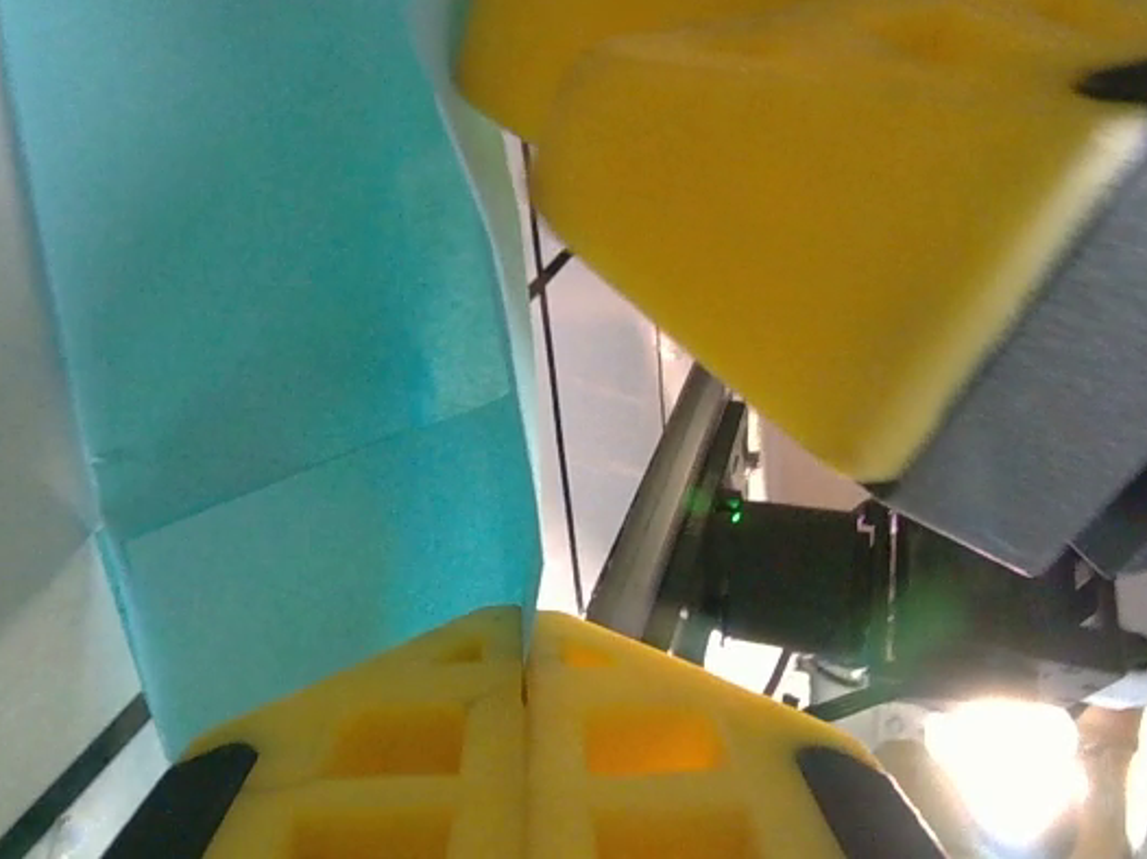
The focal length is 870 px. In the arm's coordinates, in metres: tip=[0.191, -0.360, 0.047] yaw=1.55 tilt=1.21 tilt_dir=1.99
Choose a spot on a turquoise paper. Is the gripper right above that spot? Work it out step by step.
Turquoise paper: at (245, 249)
Spot straight below the gripper: (266, 612)
Error right in the image ≈ -0.003 m
Error up in the image ≈ 0.044 m
Image right, in the arm's axes = (cos(yaw), sin(yaw)) = (cos(1.55), sin(1.55)) = (0.021, 1.000)
Image up, in the arm's axes = (-sin(yaw), cos(yaw)) = (-1.000, 0.021)
Move = error right × image right + error up × image up = -0.003 × (0.021, 1.000) + 0.044 × (-1.000, 0.021) = (-0.044, -0.002) m
Goal = tip + move = (0.191, -0.360) + (-0.044, -0.002) = (0.147, -0.362) m
Distance to move = √((-0.044)² + (-0.002)²) = 0.044 m
Lined up (within 0.02 m)? 0.044 ≥ 0.02, so no
